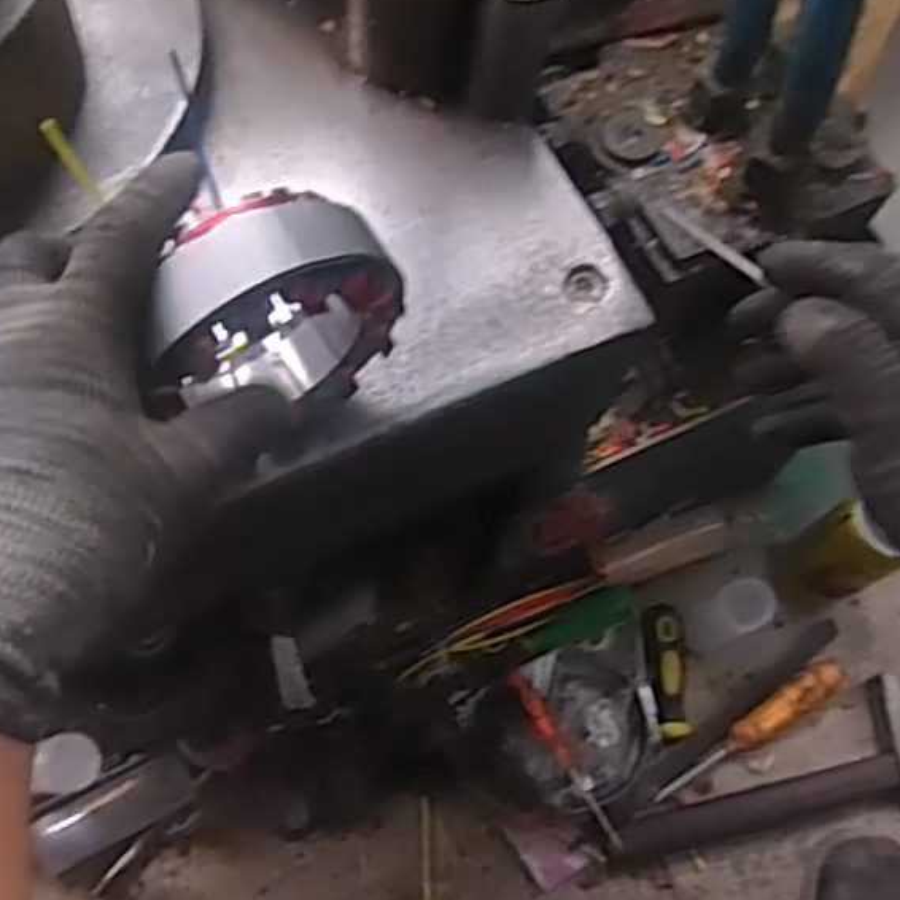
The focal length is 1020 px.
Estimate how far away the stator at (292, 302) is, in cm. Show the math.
Edges: (152, 302), (404, 302)
Real size across the line of sight ≈ 9.2 cm
Size in pixels = 404 − 152 = 252 px
Depth = focal length × real size ÷ size in pixels = 1020 × 9.2 ÷ 252 = 37.2 cm
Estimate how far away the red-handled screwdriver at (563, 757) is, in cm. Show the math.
Edges: (513, 674), (617, 848)
Real size across the line of sight ≈ 15.4 cm
Size in pixels = √((617 − 513)² + (848 − 674)²) = 203 px
Depth = focal length × real size ÷ size in pixels = 1020 × 15.4 ÷ 203 = 77.4 cm
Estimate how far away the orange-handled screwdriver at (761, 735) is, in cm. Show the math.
Edges: (656, 804), (839, 662)
Real size across the line of sight ≈ 18.6 cm
Size in pixels = √((839 − 656)² + (804 − 662)²) = 232 px
Depth = focal length × real size ÷ size in pixels = 1020 × 18.6 ÷ 232 = 81.8 cm
